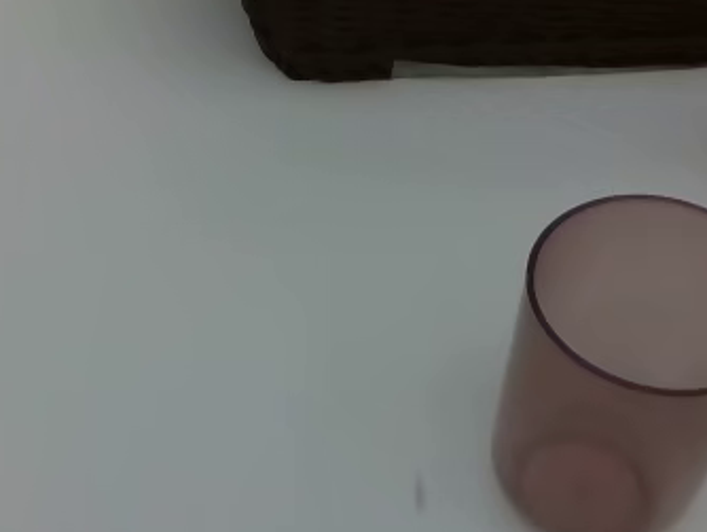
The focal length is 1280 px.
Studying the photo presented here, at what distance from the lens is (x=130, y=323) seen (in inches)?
17.77

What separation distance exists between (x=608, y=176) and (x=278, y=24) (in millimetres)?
142

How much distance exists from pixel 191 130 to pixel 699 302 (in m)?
0.227

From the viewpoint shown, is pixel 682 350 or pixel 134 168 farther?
pixel 134 168

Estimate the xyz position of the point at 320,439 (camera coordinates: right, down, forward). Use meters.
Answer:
(-0.011, 0.058, 0.424)

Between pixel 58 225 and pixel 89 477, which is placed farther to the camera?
pixel 58 225

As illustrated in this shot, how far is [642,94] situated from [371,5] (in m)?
0.122

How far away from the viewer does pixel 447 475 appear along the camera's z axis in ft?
1.371

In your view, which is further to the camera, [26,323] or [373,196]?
[373,196]

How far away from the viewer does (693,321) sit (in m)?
0.373

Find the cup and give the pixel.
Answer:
(640, 367)

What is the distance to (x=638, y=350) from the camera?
0.384 meters

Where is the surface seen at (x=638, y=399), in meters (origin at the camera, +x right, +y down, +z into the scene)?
(0.071, 0.034, 0.326)

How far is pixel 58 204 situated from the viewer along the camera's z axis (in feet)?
1.595

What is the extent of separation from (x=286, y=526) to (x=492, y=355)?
9.9 centimetres

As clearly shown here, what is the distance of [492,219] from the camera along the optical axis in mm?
493

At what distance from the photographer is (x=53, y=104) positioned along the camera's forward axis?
520 millimetres

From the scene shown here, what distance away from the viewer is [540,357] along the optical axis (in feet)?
1.124
